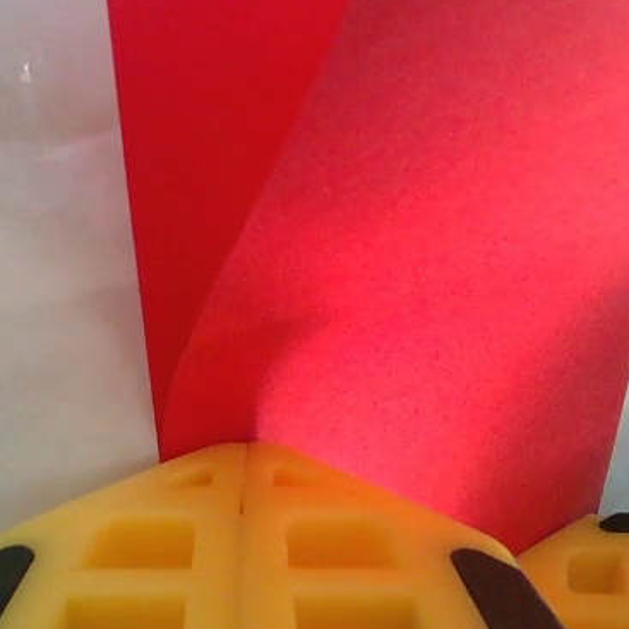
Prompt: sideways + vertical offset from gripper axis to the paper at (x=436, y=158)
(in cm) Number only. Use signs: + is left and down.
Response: (-2.5, -4.2)

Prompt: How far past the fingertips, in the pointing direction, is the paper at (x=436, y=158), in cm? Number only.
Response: 1.4

